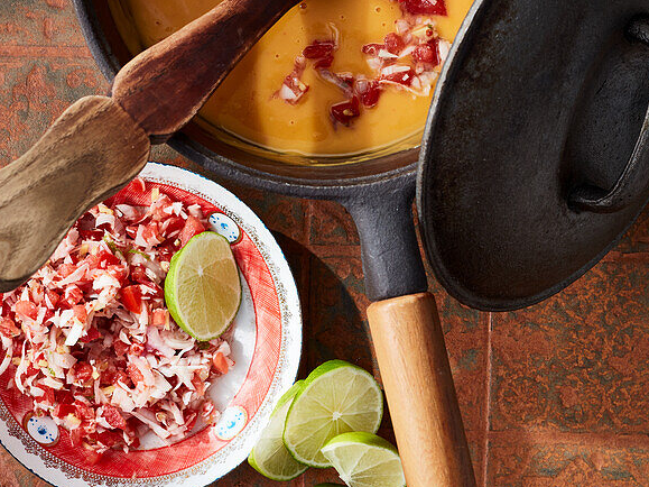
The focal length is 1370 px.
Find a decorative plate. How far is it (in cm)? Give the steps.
Pixel: (228, 393)
Endpoints: (28, 469), (291, 282)
Size in pixels = √((291 − 28)² + (469 − 282)²) = 323 px
True size ≈ 18.3 cm
Distance = focal length × true size ÷ size in pixels = 1370 × 18.3 ÷ 323 = 77.6 cm
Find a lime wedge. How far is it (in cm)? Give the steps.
Pixel: (203, 286)
Endpoints: (201, 341), (205, 231)
Size in pixels = √((205 − 201)² + (341 − 231)²) = 110 px
True size ≈ 6.1 cm
Distance = focal length × true size ÷ size in pixels = 1370 × 6.1 ÷ 110 = 76.0 cm
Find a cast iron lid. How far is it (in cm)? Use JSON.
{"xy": [568, 90], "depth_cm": 61.3}
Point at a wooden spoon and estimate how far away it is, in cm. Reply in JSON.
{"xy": [144, 101], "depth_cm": 61.8}
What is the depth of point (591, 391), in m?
0.817
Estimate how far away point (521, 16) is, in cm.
59.3
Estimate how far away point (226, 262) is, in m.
0.767
